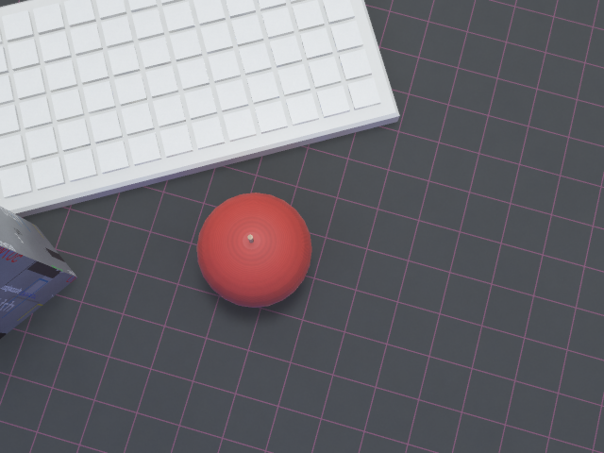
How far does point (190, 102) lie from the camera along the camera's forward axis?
0.419 metres

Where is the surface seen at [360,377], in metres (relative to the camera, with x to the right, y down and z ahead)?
(0.034, 0.086, 0.405)

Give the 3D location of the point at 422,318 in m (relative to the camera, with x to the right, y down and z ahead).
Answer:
(0.070, 0.053, 0.412)

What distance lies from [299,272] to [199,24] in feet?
0.549

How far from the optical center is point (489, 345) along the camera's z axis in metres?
0.409

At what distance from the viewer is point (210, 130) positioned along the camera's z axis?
415 millimetres

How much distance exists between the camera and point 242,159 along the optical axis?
1.394ft

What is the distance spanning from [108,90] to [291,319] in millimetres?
173

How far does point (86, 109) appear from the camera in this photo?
420 millimetres

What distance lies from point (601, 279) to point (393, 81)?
17.2 cm

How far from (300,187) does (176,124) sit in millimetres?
82

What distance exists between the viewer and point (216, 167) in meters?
0.426

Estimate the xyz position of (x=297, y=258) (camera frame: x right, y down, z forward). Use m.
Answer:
(-0.002, 0.016, 0.370)

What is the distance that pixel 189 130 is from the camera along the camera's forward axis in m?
0.418

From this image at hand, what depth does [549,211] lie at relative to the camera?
42.5 cm

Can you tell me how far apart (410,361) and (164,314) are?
0.144 metres

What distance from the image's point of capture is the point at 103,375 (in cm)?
40.4

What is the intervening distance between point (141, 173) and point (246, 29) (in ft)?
0.352
